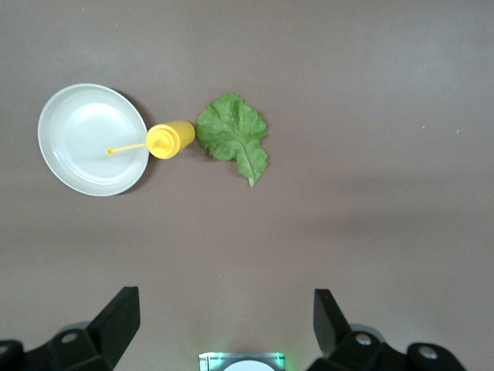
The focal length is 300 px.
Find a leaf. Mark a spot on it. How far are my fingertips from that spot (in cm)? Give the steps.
Where the fingertips would meet: at (229, 295), depth ~ 16.4 cm
Leaf: at (230, 131), depth ~ 53.3 cm
Ahead = object depth - fingertip depth = 53.3 - 16.4 = 36.9 cm
Right of the fingertips ~ -2.2 cm
Down from the fingertips ~ -15.9 cm
Straight-line distance = sqrt(ahead**2 + right**2 + down**2) = sqrt(36.9**2 + (-2.2)**2 + (-15.9)**2) = 40.2 cm
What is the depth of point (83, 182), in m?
0.56
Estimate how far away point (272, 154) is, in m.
0.56
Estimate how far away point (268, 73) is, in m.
0.52
